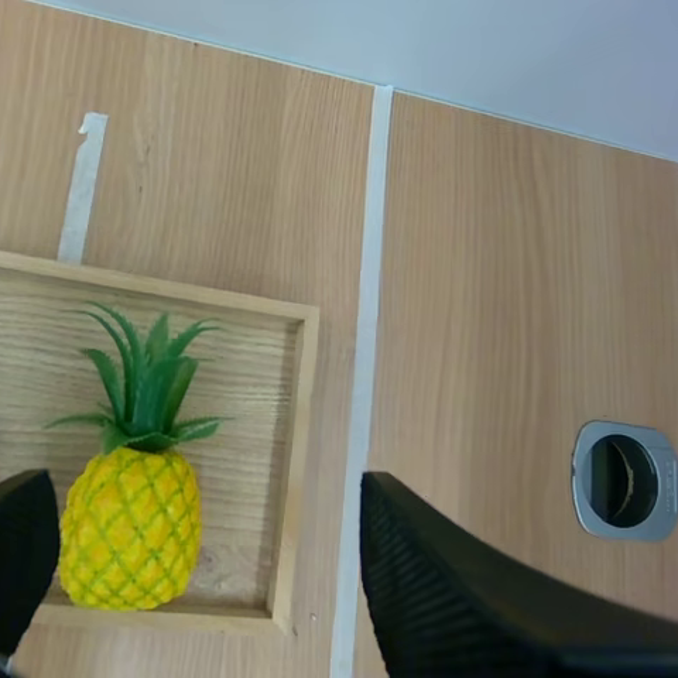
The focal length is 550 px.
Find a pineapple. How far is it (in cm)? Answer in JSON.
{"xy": [130, 523], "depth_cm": 20.8}
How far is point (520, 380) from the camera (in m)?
0.326
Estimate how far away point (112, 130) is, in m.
0.299
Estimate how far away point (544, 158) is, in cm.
35.5
